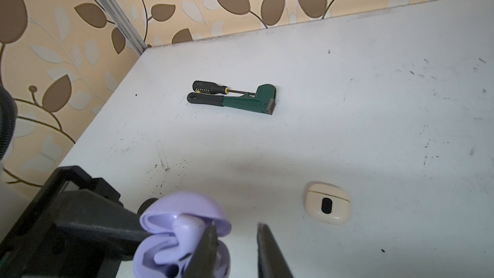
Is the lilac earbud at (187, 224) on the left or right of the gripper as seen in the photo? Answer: Left, no doubt.
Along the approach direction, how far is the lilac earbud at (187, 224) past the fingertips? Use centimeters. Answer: 0.7cm in the pointing direction.
